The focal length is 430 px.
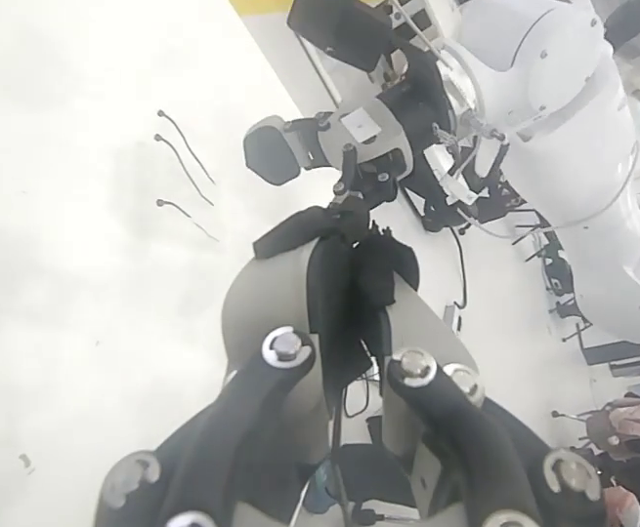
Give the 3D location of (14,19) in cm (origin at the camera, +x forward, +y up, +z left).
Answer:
(35.6, 18.9, 23.2)

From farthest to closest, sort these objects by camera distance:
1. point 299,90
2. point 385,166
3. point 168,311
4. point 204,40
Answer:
1. point 299,90
2. point 204,40
3. point 168,311
4. point 385,166

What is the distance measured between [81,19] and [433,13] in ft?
6.180

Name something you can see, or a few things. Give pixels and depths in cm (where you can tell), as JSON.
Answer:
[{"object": "table", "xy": [21, 197], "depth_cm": 31.6}, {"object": "thin black zip tie", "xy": [345, 506]}]

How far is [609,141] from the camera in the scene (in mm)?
358

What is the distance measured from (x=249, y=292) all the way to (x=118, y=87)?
373 mm

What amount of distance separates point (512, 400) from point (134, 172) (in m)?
3.130

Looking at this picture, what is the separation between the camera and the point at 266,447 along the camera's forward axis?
8.3 centimetres

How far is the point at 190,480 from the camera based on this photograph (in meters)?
0.070

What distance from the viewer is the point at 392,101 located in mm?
327

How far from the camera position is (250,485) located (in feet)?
0.248

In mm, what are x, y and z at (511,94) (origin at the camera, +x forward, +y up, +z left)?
(320, 132, -150)

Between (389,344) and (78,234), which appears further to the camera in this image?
(78,234)

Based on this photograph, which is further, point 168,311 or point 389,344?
point 168,311

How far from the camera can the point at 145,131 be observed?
418mm

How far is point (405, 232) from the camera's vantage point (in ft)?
8.059

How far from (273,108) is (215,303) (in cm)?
31.3

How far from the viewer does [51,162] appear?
0.340 m
